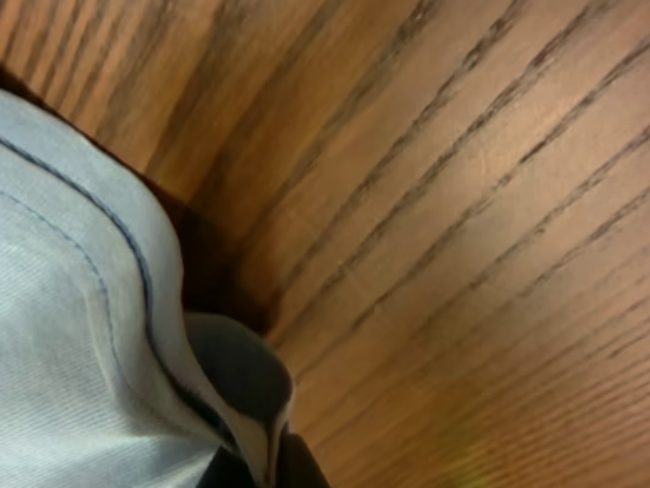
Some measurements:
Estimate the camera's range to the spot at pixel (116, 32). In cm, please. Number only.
8.1
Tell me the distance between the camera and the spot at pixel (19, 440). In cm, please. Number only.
13.2
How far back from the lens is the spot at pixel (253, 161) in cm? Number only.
9.5
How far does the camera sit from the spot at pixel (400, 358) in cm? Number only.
12.5
